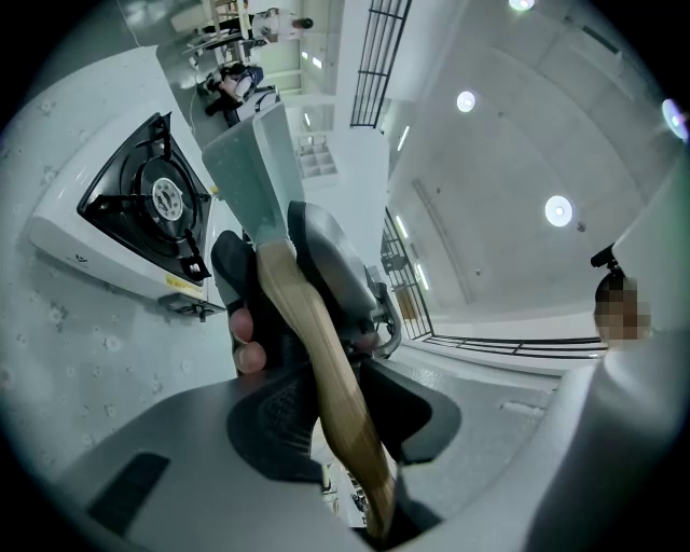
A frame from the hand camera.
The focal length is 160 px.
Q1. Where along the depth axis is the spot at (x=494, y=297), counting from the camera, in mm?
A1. 3952 mm or so.

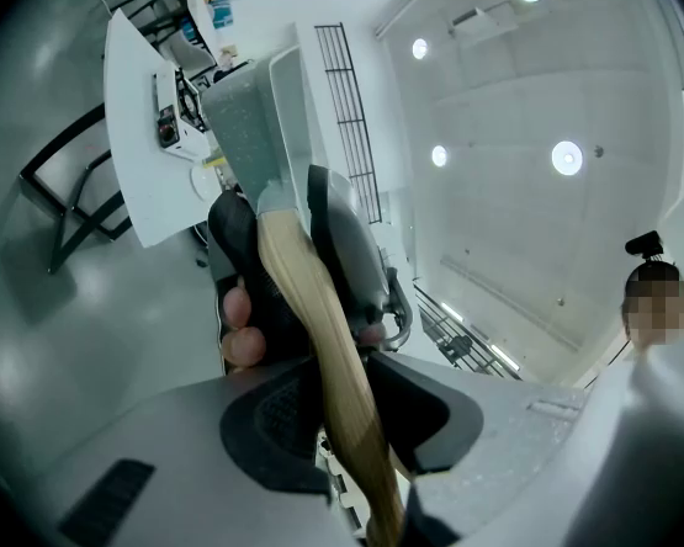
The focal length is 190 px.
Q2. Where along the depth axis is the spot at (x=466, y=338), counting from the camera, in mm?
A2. 3653 mm or so.

